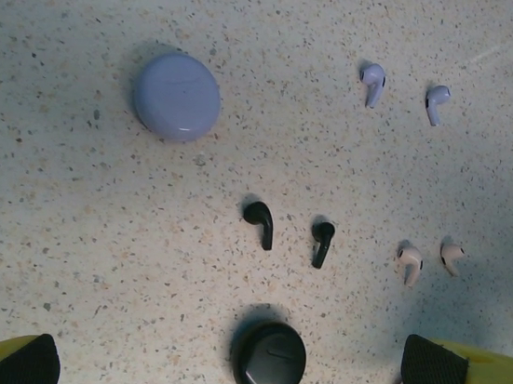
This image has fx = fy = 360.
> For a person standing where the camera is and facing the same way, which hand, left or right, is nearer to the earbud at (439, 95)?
right
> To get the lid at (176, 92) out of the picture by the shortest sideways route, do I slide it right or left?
left
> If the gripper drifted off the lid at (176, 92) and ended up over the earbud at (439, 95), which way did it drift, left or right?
right
